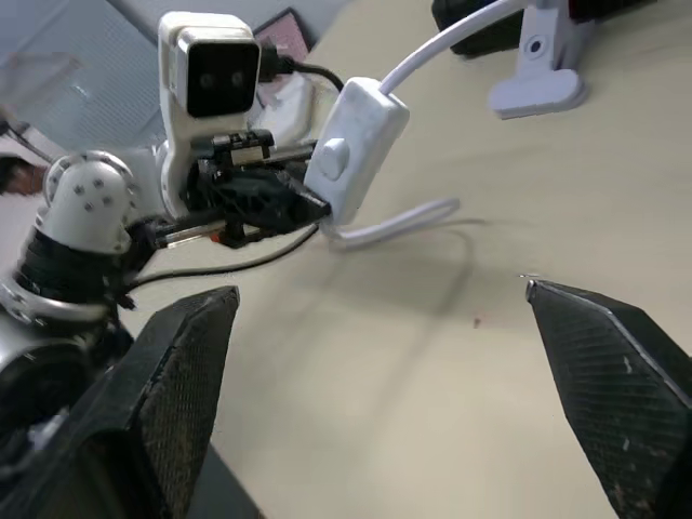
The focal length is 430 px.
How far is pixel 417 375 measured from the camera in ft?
0.833

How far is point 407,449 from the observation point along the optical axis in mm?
230

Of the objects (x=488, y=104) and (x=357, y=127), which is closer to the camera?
(x=357, y=127)

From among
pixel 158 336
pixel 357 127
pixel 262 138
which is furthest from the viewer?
pixel 262 138

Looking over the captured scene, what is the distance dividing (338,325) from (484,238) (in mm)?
122

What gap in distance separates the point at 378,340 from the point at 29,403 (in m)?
0.227

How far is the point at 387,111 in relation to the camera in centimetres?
16.2

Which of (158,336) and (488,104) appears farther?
(488,104)

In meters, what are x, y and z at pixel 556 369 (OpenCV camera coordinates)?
(0.046, 0.024, 0.091)

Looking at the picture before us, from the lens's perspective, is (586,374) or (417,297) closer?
(586,374)

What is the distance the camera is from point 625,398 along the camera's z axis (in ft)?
0.221

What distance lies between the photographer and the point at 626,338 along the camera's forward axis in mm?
68

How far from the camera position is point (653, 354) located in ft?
0.210

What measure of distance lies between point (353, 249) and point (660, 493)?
11.94 inches

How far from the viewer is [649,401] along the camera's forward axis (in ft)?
0.205

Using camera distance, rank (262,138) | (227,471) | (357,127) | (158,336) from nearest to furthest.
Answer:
(158,336)
(357,127)
(262,138)
(227,471)

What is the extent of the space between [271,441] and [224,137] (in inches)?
8.04

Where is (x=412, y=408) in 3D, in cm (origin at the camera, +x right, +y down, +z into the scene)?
(4.1, 8.5, 24.4)

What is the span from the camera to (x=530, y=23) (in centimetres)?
32.7

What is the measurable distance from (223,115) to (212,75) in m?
0.024

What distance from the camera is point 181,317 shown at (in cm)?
7.7

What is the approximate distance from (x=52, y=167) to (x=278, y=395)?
0.719ft

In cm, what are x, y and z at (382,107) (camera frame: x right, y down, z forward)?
(1.6, -5.8, 16.3)
